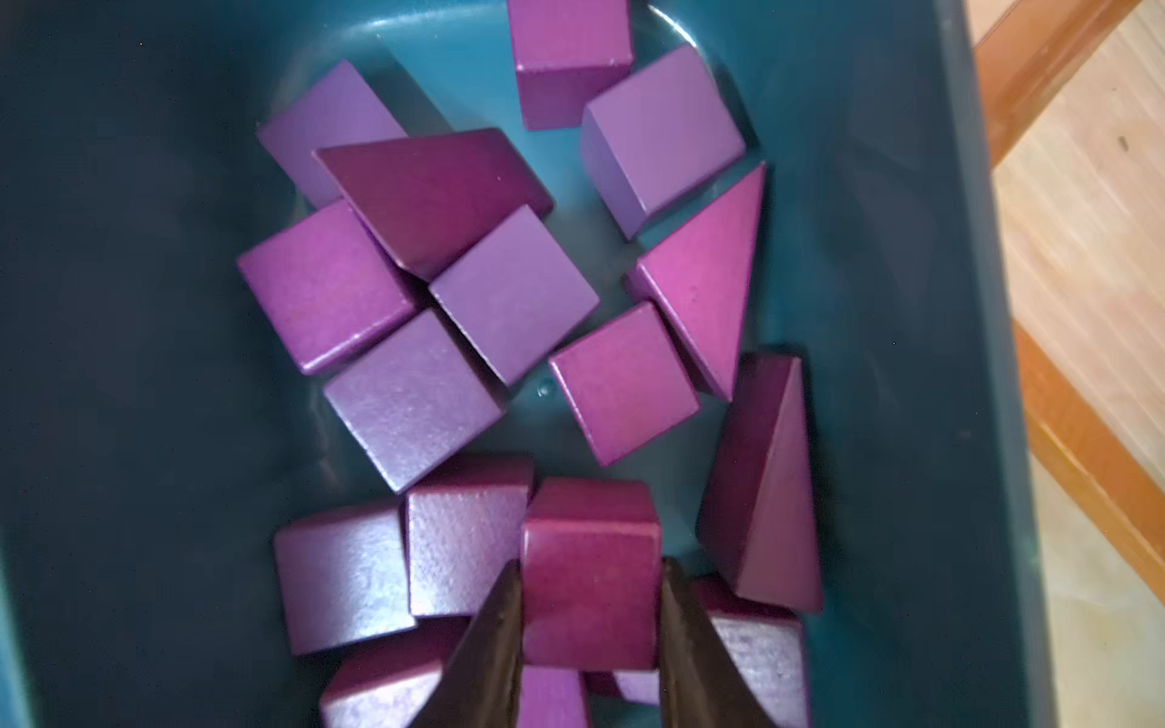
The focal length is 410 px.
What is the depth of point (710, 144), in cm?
10.3
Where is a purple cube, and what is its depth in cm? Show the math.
Position in the image: (516, 294)
Edges: (467, 338), (565, 254)
Apparent size = √((565 - 467)² + (338 - 254)²) = 129 px
Physical size ≈ 3.0 cm
Depth = focal length × physical size / apparent size = 410 × 3.0 / 129 = 9.5 cm
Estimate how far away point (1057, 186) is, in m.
0.145
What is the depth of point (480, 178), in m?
0.112
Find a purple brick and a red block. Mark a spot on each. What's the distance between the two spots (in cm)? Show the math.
Purple brick: pixel (621, 375), depth ≈ 10.1 cm
Red block: pixel (592, 537), depth ≈ 8.4 cm
Difference in the image plane ≈ 3.1 cm
Depth difference = 10.1 - 8.4 = 1.7 cm
Total distance = √(difference in the image plane² + depth difference²) = √(3.1² + 1.7²) = 3.5 cm
